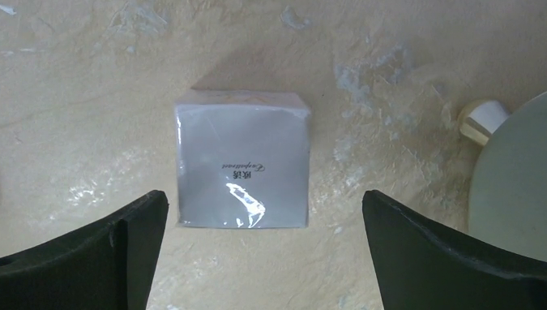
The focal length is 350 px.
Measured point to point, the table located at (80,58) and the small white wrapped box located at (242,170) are 10 cm apart.
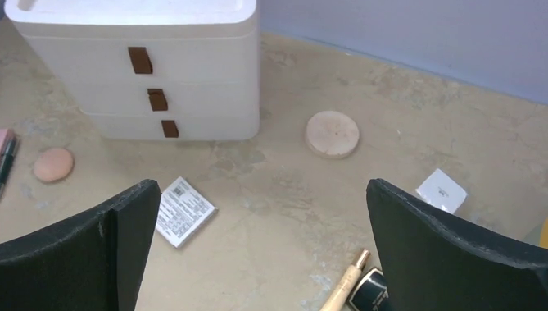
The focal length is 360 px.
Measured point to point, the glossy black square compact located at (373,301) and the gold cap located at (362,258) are 6 cm apart.
